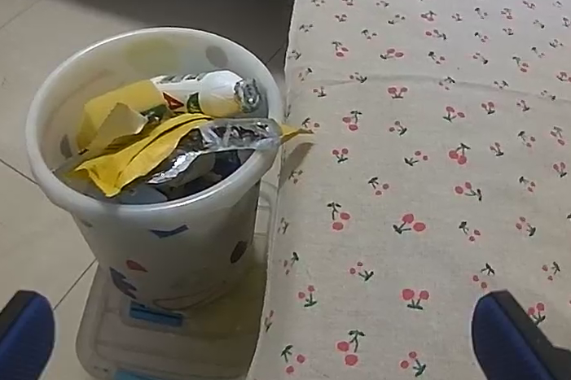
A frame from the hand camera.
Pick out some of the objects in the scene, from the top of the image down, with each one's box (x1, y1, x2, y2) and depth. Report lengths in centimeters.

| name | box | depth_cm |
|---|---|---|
| white trash bin | [25, 28, 283, 310] | 35.5 |
| yellow plastic wrapper | [71, 114, 211, 197] | 29.7 |

